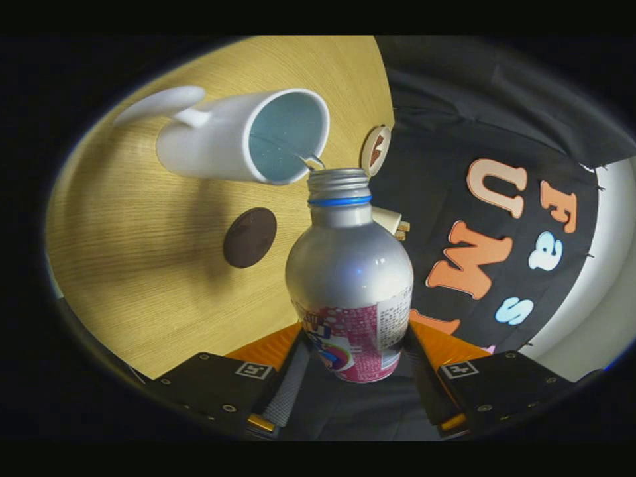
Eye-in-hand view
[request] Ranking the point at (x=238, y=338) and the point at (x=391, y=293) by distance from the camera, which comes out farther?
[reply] the point at (x=238, y=338)
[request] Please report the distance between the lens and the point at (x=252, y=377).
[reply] roughly 7 centimeters
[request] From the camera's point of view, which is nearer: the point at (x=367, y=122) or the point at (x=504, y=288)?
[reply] the point at (x=367, y=122)
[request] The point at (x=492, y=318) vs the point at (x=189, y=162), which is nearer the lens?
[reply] the point at (x=189, y=162)
